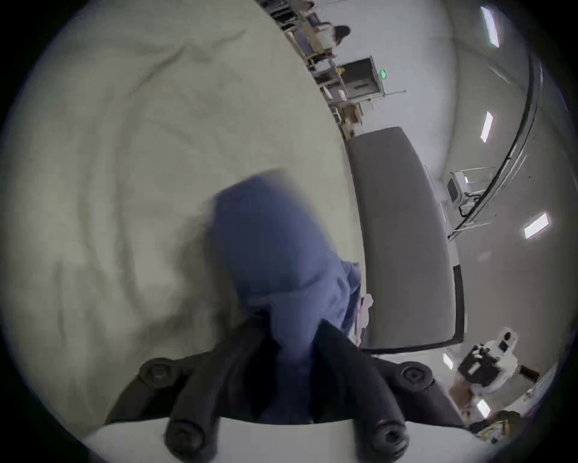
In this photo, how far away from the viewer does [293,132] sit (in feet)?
0.993

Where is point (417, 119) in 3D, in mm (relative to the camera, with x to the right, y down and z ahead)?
(5389, -4725, 4785)

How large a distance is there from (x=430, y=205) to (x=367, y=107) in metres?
6.551

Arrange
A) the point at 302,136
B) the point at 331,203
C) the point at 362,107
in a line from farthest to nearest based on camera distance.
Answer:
the point at 362,107 > the point at 331,203 > the point at 302,136

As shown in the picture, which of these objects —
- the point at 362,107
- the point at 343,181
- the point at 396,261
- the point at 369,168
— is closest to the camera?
the point at 343,181

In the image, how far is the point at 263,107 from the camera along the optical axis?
21.5 centimetres

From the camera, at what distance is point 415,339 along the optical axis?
0.601m

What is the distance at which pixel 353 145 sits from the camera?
3.898 feet

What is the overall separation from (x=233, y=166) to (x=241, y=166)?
1.2 centimetres

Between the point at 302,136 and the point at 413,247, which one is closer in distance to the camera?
the point at 302,136

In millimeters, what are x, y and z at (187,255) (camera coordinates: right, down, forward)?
(-68, 16, 101)

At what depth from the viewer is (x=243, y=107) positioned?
0.572 feet

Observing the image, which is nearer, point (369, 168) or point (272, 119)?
point (272, 119)

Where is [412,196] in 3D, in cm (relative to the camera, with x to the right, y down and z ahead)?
(73.3, -21.5, 83.7)

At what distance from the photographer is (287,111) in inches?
11.83

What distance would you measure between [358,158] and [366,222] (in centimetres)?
51.8

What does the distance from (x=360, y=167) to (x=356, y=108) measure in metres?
5.384

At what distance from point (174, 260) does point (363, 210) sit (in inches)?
41.39

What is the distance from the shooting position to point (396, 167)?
0.941m

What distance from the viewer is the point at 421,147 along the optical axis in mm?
6149

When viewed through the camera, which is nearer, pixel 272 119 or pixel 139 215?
pixel 139 215

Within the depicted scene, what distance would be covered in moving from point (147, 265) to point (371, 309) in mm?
964

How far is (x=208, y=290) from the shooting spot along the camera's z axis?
111mm
